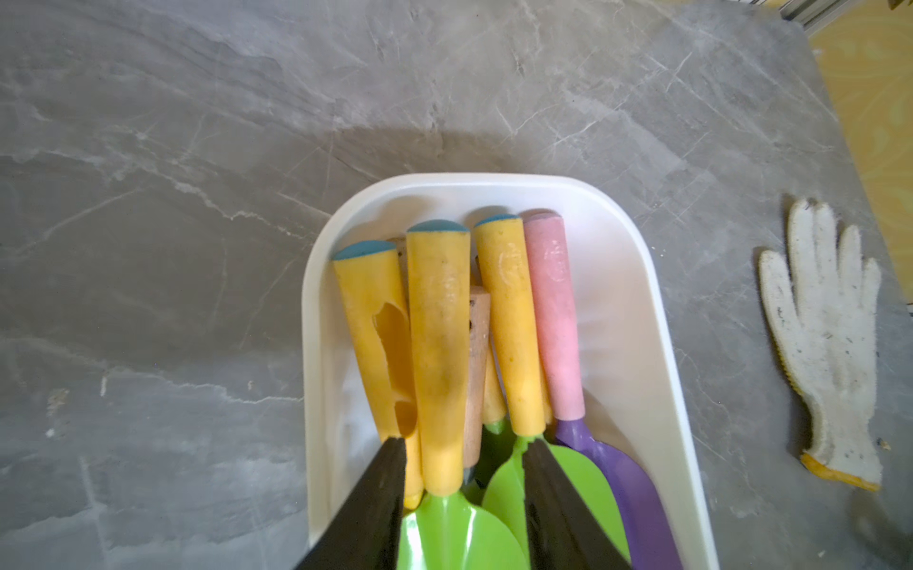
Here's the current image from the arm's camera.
Please report the left/right offset of the purple blade from the gripper. In centimetres, please. Digits only. Count right as positive. 9.2
Is the purple shovel less than 6.2 centimeters away from the gripper tips or not? no
Up-down offset from the TCP line to the purple blade, per the wrist camera? In centimetres, please. Digits only. Positive means up. -8.6
